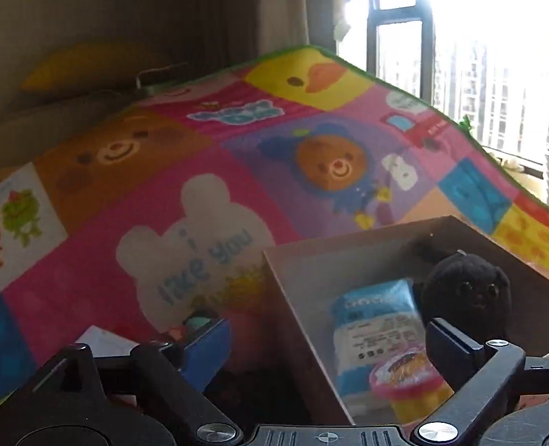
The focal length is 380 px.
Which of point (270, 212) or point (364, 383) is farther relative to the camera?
point (270, 212)

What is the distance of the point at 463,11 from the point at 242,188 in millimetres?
2340

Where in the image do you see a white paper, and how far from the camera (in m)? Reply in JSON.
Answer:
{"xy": [104, 340], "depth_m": 0.280}

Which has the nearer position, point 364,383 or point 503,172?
point 364,383

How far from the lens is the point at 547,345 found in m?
0.222

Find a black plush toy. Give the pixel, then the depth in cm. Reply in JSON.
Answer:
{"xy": [469, 290], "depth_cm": 22.8}

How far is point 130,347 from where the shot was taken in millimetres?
278

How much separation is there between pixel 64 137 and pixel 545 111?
2.014 meters

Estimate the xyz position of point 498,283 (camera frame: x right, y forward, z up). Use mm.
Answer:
(154, 226, -42)

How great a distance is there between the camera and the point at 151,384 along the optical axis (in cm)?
7.8

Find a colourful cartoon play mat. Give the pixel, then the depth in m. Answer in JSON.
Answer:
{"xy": [133, 210], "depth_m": 0.358}

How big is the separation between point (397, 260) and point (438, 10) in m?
2.508

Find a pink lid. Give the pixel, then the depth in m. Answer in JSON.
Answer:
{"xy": [405, 375], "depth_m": 0.209}

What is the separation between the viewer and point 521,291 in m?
0.259

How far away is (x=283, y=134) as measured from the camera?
1.447 ft

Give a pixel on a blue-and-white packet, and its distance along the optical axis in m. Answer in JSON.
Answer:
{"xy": [373, 327], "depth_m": 0.244}

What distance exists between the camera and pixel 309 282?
33.0 centimetres

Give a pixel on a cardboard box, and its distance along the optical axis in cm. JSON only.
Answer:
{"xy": [546, 297], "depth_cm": 23.0}

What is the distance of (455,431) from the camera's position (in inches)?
2.21

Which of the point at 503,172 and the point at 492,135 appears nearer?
the point at 503,172

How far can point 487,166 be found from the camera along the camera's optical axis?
500mm

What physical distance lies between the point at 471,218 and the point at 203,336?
1.404 feet

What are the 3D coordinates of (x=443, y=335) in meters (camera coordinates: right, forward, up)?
(0.055, 0.112, -0.037)
